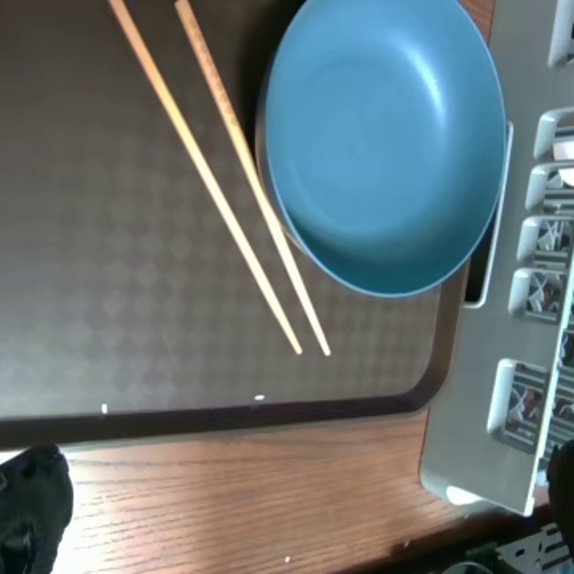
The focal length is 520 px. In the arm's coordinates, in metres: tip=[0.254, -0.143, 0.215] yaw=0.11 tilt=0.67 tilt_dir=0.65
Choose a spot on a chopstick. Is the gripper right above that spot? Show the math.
Chopstick: pixel (267, 292)
Going straight down, the gripper lands at: (69, 302)
Gap right in the image ≈ 0.121 m
Gap up in the image ≈ -0.003 m
Image right, in the arm's axes = (cos(yaw), sin(yaw)) = (cos(0.11), sin(0.11)) = (0.994, 0.110)
Image up, in the arm's axes = (-sin(yaw), cos(yaw)) = (-0.110, 0.994)
Move = gap right · image right + gap up · image up = 0.121 · (0.994, 0.110) + (-0.003) · (-0.110, 0.994) = (0.121, 0.010) m
Target = tip + move = (0.254, -0.143) + (0.121, 0.010) = (0.375, -0.133) m
Length of the move = √(0.121² + 0.010²) = 0.121 m
Lined up (within 0.02 m)? 0.121 ≥ 0.02, so no
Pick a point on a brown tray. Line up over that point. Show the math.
Brown tray: pixel (26, 292)
Going straight down, the gripper lands at: (69, 302)
Gap right in the image ≈ -0.020 m
Gap up in the image ≈ 0.006 m
Image right, in the arm's axes = (cos(yaw), sin(yaw)) = (cos(0.11), sin(0.11)) = (0.994, 0.110)
Image up, in the arm's axes = (-sin(yaw), cos(yaw)) = (-0.110, 0.994)
Move = gap right · image right + gap up · image up = -0.020 · (0.994, 0.110) + 0.006 · (-0.110, 0.994) = (-0.021, 0.004) m
Target = tip + move = (0.254, -0.143) + (-0.021, 0.004) = (0.233, -0.139) m
Length of the move = √((-0.021)² + 0.004²) = 0.021 m
Lined up already (within 0.02 m)? 0.021 ≥ 0.02, so no
